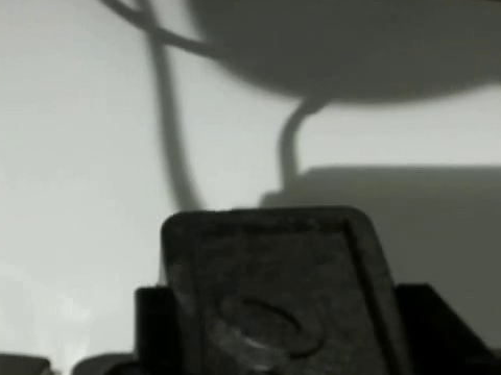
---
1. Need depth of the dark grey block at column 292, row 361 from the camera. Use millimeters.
approximately 141 mm
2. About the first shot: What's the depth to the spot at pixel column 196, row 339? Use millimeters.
approximately 141 mm
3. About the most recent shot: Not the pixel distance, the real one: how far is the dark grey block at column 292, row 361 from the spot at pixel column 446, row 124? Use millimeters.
approximately 255 mm
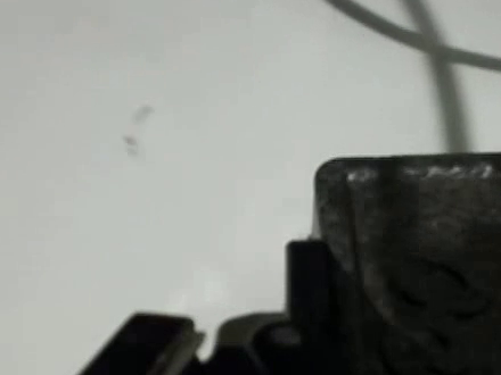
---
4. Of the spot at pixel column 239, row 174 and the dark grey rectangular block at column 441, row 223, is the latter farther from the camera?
no
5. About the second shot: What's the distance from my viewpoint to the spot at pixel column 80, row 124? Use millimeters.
approximately 346 mm
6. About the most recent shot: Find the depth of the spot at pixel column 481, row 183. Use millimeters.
approximately 164 mm
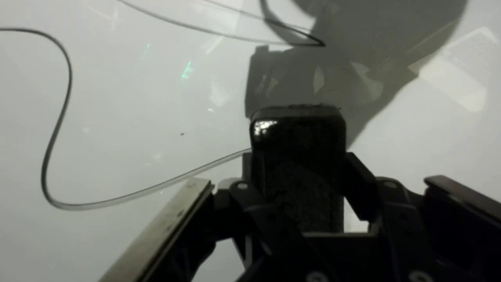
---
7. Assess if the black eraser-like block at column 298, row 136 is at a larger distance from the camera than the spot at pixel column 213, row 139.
no
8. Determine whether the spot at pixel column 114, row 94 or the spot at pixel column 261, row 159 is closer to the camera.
the spot at pixel column 261, row 159
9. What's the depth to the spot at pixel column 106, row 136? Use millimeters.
approximately 274 mm
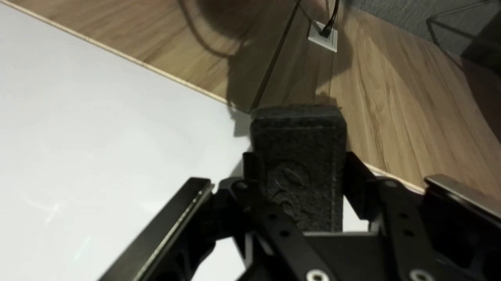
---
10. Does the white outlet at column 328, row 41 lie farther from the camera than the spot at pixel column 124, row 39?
yes
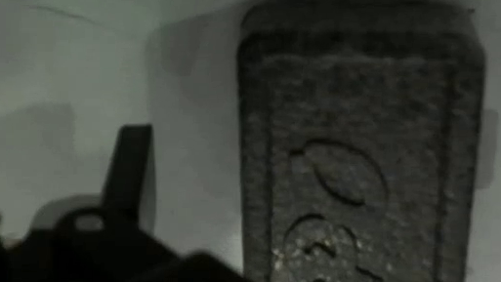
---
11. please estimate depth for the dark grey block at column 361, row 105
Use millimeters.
approximately 144 mm
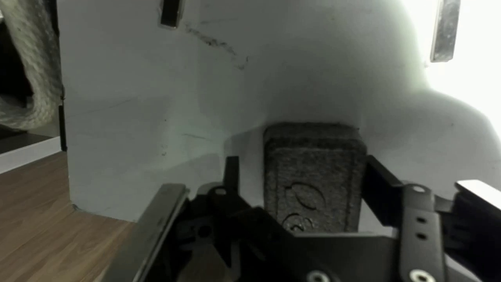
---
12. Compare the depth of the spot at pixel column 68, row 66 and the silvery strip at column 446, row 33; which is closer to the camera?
the silvery strip at column 446, row 33
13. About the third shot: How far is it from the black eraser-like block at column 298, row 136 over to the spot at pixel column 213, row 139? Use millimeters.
approximately 144 mm
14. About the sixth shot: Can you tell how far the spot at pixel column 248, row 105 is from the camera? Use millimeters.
approximately 165 mm
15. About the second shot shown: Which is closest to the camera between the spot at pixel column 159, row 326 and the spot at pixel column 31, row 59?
the spot at pixel column 159, row 326
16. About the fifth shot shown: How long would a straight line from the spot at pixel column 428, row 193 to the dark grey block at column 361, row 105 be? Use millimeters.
approximately 23 mm
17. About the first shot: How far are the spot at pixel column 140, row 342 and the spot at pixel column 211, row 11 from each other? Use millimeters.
approximately 340 mm
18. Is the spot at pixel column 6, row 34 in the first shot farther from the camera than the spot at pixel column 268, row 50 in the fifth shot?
yes
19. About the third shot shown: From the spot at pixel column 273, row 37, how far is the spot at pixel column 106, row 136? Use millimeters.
approximately 183 mm
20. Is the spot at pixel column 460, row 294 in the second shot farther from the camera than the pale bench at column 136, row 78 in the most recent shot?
no
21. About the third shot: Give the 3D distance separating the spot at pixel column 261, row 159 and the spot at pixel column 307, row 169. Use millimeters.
approximately 24 mm
